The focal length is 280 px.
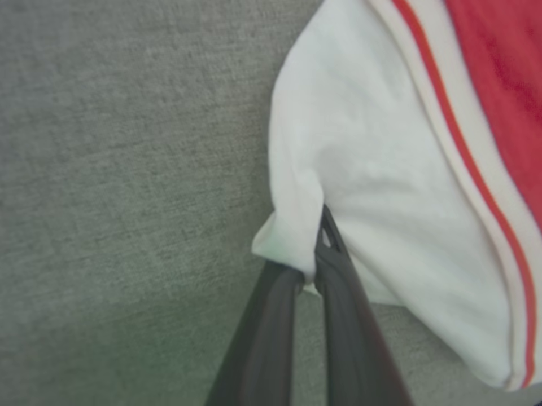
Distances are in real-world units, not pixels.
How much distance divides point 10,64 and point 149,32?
3.7cm

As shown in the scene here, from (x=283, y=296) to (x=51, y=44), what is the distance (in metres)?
0.089

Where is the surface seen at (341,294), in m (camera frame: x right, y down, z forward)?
(0.017, 0.022, 0.067)

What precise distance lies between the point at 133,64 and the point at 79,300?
71 mm

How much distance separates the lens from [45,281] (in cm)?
8.5

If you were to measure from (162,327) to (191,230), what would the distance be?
34 mm

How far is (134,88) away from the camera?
3.02 inches

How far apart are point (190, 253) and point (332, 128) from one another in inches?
2.37

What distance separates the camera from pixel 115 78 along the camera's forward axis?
0.076 metres

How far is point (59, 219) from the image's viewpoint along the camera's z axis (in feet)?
0.269

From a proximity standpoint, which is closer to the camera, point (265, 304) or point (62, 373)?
point (265, 304)

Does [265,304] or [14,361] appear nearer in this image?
[265,304]

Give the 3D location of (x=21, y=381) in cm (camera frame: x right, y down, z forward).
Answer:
(-8.0, 5.7, 9.2)

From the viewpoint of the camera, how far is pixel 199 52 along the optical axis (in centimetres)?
7.6

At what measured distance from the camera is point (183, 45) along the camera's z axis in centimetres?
7.5

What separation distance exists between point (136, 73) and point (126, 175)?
2.8cm

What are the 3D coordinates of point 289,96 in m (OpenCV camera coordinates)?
(0.005, -0.032, 0.081)

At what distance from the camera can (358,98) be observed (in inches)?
3.48

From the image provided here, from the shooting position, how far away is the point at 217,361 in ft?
0.318

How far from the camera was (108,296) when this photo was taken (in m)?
0.088
